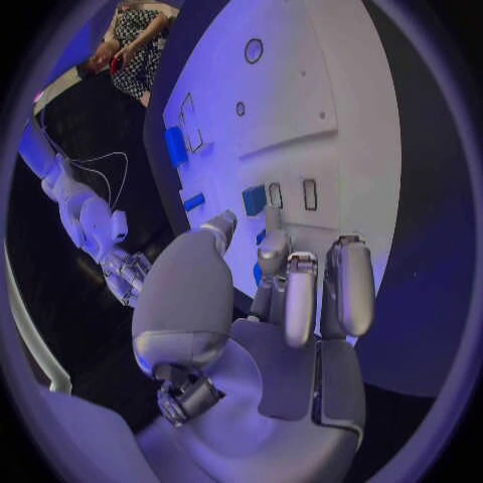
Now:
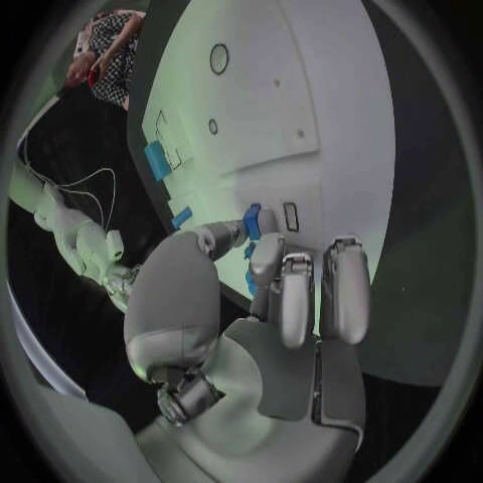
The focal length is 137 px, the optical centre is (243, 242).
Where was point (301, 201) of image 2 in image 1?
[320, 179]
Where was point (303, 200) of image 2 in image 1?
[322, 178]
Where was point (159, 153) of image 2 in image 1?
[178, 138]
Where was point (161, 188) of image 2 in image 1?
[174, 175]
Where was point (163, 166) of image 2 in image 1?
[180, 152]
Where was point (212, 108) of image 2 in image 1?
[242, 93]
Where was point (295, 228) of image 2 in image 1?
[313, 207]
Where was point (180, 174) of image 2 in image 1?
[197, 159]
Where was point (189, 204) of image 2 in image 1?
[202, 190]
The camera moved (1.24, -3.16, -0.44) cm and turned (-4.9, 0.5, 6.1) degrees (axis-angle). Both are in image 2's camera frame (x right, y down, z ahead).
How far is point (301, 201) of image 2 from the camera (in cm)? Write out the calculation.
Match in image 1: (320, 179)
Lens distortion: too large to triangulate
Depth by eye ≈ 10.0 cm
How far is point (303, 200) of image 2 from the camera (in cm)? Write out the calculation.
Match in image 1: (322, 178)
Lens distortion: too large to triangulate
Depth by eye ≈ 9.8 cm
